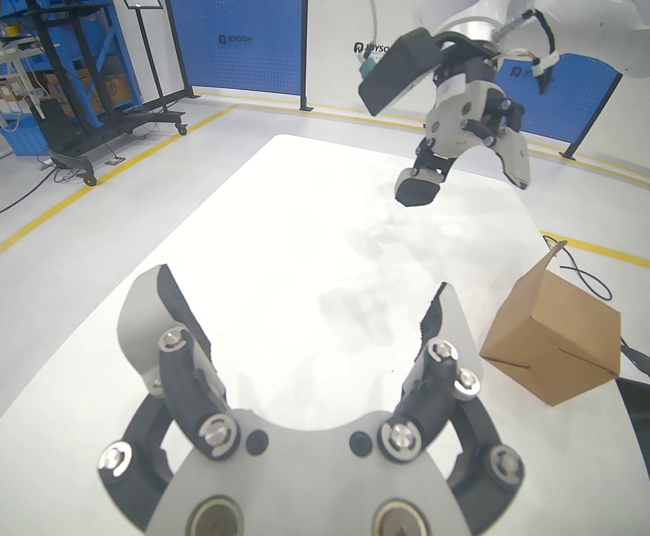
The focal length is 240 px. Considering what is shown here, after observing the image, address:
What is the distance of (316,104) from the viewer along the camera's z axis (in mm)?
2799

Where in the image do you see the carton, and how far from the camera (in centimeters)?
[554,338], 19.1 centimeters

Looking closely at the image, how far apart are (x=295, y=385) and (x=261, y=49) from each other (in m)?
3.44

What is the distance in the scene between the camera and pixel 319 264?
1.091 ft

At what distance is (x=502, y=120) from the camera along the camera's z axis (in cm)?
21.2

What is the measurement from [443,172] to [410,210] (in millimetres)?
167

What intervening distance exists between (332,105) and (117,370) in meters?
3.28

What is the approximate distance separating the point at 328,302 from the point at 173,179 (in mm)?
1775

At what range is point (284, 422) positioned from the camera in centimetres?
20.2

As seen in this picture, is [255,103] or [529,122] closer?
[529,122]

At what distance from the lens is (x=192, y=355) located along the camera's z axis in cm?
7.5

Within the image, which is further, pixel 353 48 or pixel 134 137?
pixel 353 48

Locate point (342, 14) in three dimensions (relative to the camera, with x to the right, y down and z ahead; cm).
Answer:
(29.6, -242.5, 212.8)

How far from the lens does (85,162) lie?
4.765 ft

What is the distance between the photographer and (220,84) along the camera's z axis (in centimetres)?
288.8

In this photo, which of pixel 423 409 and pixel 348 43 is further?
pixel 348 43

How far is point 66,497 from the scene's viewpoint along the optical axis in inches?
5.96

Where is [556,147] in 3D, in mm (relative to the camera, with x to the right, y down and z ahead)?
(2689, -1361, 2432)
